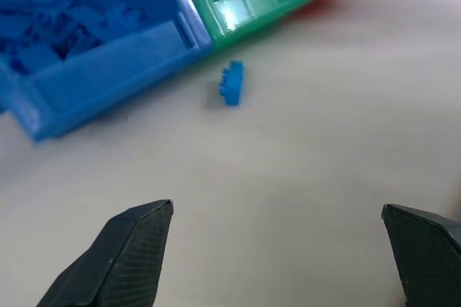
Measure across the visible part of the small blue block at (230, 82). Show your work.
Real span ≈ 1.5 cm
Edges: (221, 82), (243, 84)
Span in pixels = √((243 − 221)² + (84 − 82)²) = 22 px
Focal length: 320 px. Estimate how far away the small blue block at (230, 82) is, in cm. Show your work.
Depth = focal length × real span ÷ span in pixels = 320 × 1.5 ÷ 22 = 21.8 cm
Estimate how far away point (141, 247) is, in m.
0.074
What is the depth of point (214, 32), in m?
0.213
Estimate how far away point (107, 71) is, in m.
0.176
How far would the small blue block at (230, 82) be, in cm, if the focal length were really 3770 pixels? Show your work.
Depth = focal length × real span ÷ span in pixels = 3770 × 1.5 ÷ 22 = 257.0 cm
